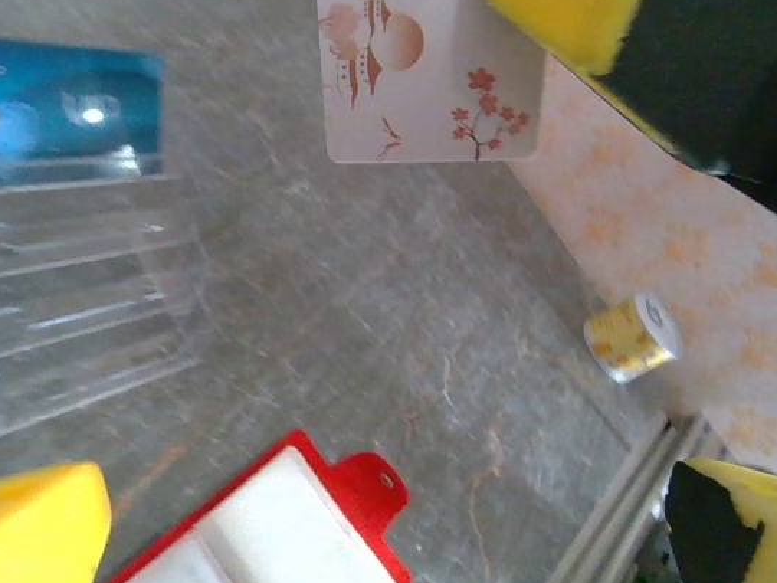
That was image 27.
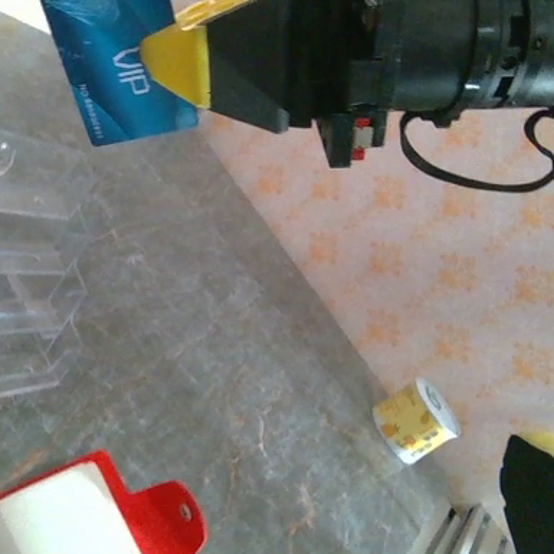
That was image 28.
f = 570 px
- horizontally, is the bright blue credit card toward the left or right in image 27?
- left
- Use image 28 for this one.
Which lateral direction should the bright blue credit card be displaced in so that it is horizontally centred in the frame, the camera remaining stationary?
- right
